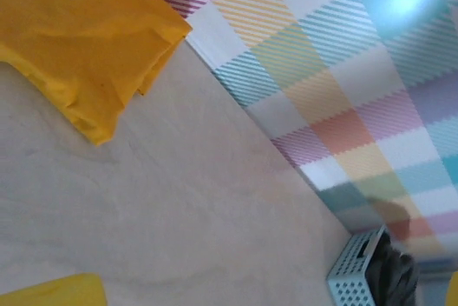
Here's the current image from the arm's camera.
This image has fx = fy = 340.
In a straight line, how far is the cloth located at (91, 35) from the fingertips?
around 36.7cm
